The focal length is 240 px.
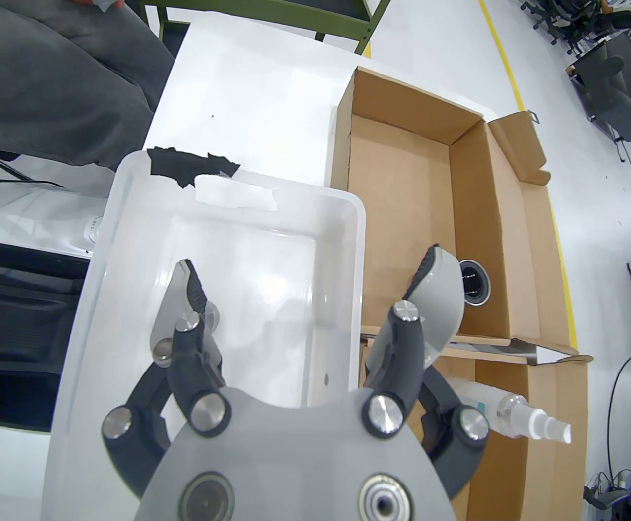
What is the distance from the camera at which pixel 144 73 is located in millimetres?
395

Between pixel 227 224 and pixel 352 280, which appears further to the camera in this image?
pixel 227 224

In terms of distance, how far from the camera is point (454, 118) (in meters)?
0.34

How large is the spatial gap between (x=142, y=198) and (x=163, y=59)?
0.39 m

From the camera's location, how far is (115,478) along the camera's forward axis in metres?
0.20

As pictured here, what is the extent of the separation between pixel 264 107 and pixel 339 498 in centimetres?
38.2

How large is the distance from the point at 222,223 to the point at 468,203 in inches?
13.67

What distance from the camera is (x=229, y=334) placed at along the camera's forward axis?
0.25 m

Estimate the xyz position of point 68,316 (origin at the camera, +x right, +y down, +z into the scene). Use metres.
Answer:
(-0.497, 0.135, 0.462)

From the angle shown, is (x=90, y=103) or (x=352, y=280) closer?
(x=352, y=280)

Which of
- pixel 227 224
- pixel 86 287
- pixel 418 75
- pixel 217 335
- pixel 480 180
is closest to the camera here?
pixel 86 287

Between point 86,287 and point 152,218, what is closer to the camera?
point 86,287

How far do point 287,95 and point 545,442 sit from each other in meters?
0.57

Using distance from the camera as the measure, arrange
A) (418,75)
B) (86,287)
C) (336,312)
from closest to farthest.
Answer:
(86,287) < (336,312) < (418,75)

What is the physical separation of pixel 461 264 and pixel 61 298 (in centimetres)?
72.6

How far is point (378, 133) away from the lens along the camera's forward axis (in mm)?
357

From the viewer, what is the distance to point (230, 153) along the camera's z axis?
29.7 centimetres

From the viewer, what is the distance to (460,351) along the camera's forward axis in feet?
0.76

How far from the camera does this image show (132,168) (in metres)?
0.17

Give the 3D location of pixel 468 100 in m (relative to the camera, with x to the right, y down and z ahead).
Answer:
(0.327, -0.305, 0.447)

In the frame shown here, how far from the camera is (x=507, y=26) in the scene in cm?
205.3

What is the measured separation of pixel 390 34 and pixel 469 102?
4.766ft

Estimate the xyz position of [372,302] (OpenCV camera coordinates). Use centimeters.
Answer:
(8.2, 6.4, 29.3)
